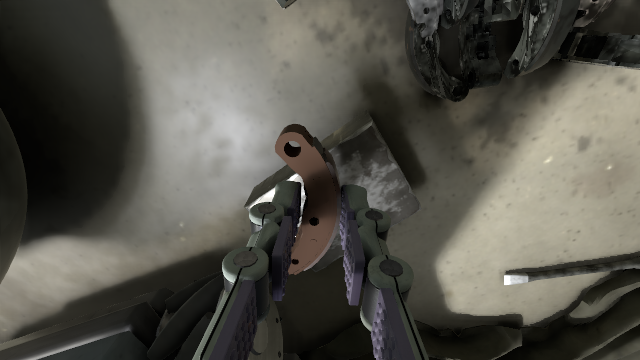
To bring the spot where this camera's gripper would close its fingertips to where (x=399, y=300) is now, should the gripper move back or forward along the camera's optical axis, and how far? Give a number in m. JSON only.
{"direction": "back", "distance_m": 0.056}

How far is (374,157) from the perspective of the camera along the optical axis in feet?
0.69

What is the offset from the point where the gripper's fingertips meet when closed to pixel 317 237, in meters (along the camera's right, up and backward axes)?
(-0.001, -0.012, -0.013)

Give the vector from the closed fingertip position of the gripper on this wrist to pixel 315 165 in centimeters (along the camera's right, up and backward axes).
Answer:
(-0.2, 2.6, 0.5)

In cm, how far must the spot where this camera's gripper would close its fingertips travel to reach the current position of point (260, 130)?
13.2

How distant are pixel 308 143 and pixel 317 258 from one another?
0.07m

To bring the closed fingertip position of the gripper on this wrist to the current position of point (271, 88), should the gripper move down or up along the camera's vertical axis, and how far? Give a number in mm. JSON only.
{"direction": "up", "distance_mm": 93}

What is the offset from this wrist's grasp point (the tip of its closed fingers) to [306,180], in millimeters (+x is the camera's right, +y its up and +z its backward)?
(-6, 19, 2)

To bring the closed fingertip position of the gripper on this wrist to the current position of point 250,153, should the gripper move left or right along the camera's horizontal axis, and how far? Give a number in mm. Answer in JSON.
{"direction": "left", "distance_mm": 62}

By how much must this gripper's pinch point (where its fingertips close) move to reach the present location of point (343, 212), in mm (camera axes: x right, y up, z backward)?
(11, 4, 6)

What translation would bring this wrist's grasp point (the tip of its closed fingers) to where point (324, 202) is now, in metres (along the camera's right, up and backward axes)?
(0.002, 0.008, -0.004)

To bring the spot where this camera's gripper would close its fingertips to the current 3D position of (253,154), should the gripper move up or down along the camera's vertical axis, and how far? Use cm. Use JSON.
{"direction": "up", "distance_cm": 4.2}

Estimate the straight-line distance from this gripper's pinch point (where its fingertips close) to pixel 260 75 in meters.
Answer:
0.14

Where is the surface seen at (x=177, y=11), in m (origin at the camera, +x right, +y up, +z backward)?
(-0.105, 0.124, -0.206)

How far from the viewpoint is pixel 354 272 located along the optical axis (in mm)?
99

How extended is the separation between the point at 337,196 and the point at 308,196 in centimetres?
1.5

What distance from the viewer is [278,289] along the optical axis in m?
0.10

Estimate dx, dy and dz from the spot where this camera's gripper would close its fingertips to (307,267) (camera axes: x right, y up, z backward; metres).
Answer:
(-0.007, -0.031, -0.023)

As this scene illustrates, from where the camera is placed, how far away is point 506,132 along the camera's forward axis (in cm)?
23.9
